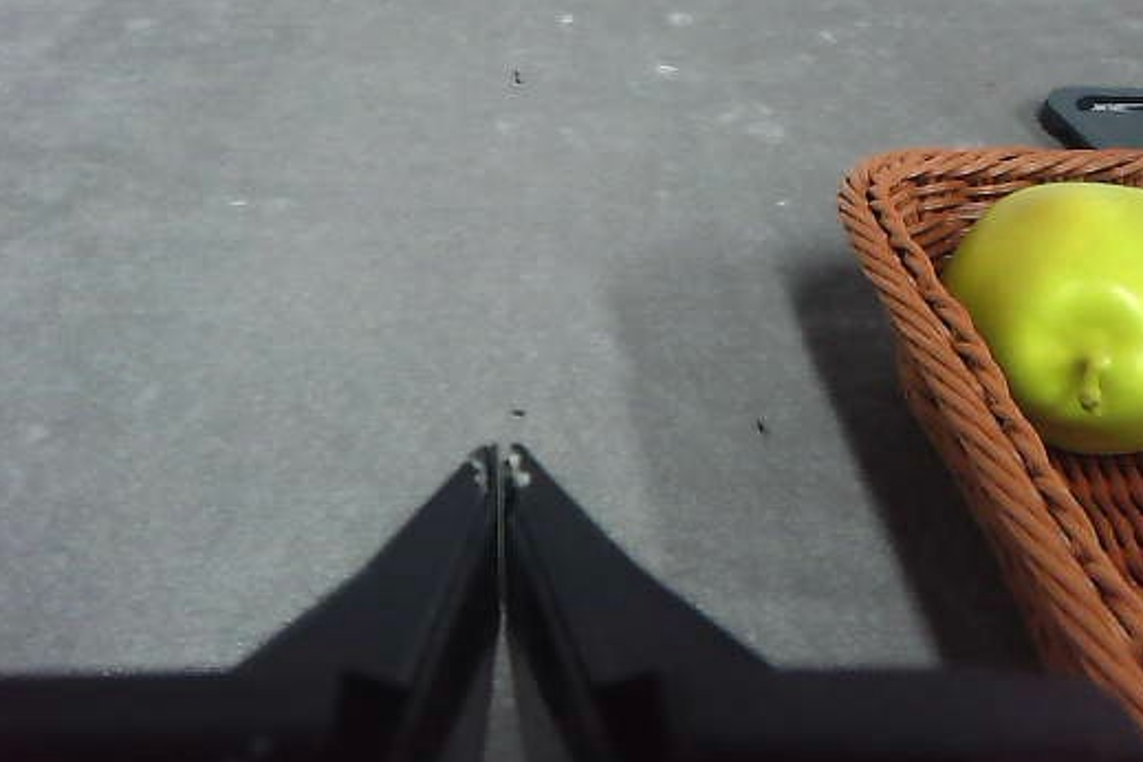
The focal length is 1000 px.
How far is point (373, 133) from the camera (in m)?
0.46
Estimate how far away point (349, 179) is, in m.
0.42
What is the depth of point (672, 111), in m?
0.48
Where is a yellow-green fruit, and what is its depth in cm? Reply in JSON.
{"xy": [1084, 307], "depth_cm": 23.7}
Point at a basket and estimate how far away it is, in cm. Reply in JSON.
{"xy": [945, 386], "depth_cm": 22.8}
